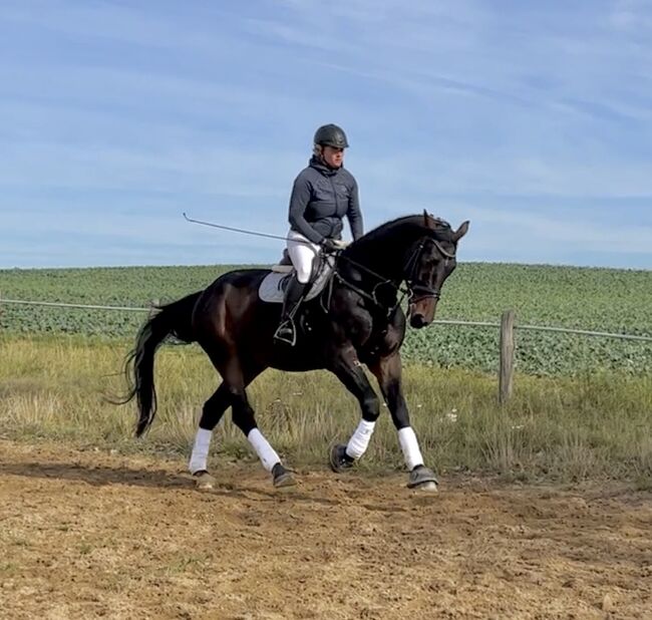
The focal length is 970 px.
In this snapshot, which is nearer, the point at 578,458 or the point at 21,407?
the point at 578,458

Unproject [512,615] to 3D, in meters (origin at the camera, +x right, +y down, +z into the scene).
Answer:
(0.91, 1.50, 4.75)

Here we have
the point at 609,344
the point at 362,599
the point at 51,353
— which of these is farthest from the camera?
the point at 609,344

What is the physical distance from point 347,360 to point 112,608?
3.26 metres

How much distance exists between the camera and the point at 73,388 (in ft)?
43.9

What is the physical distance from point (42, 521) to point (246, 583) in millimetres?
2204

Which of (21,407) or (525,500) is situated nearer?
(525,500)

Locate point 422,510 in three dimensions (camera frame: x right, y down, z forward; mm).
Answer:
(734, 1517, 7348)

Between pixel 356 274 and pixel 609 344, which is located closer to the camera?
pixel 356 274

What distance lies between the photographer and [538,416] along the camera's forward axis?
10.8 meters

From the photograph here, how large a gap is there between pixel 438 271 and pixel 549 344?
53.5 ft

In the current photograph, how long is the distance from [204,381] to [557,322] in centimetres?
2278

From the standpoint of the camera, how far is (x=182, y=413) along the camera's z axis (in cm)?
1135

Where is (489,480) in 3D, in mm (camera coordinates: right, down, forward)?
(1475, 1539, 8773)

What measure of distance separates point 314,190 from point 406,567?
3.52 meters

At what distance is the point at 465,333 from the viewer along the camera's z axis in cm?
2533

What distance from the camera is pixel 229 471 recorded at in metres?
9.41

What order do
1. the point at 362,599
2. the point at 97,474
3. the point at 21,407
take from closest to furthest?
the point at 362,599 → the point at 97,474 → the point at 21,407

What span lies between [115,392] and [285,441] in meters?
3.86

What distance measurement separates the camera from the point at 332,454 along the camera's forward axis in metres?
8.02

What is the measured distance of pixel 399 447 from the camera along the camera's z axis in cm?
971

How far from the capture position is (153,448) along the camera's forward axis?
10.6 metres

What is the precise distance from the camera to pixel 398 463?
935 cm
